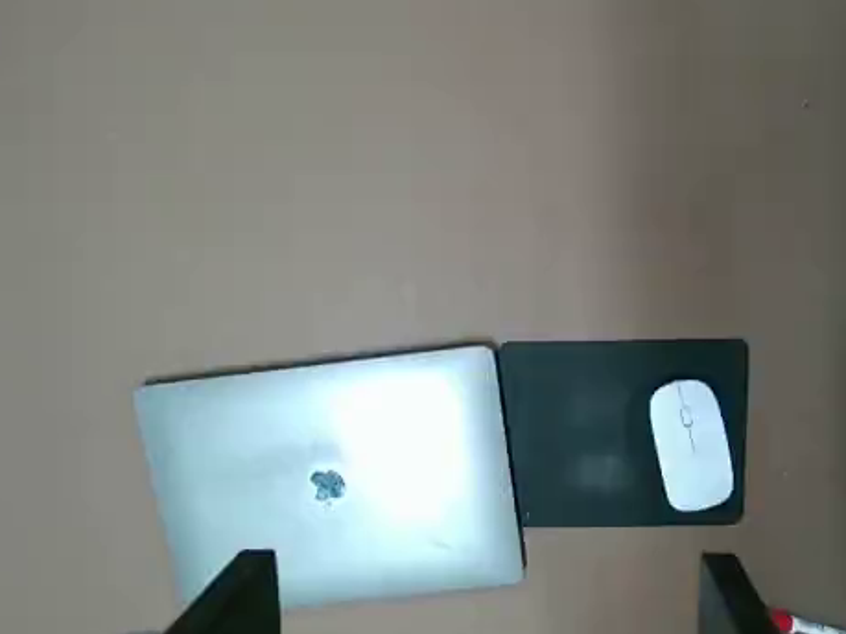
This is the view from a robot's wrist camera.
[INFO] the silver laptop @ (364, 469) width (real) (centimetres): 20.7
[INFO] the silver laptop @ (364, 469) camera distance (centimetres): 60.1
